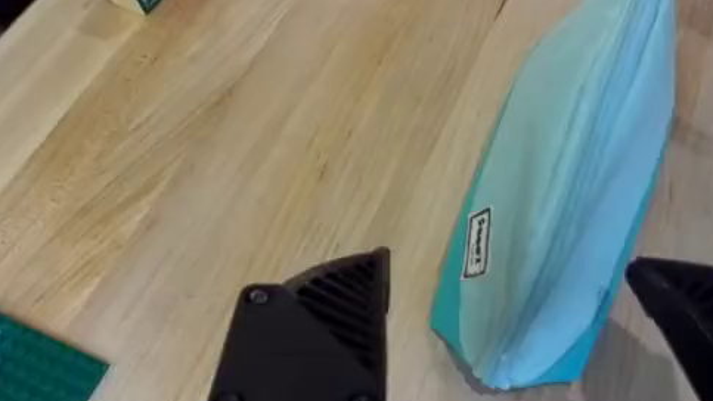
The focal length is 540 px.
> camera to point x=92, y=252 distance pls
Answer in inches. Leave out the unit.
12.3
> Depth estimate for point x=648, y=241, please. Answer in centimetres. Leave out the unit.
27.8
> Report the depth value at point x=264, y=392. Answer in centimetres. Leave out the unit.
11.0
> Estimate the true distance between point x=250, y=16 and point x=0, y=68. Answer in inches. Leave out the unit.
6.7
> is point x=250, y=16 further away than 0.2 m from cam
Yes
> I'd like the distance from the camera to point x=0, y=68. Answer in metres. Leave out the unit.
0.386
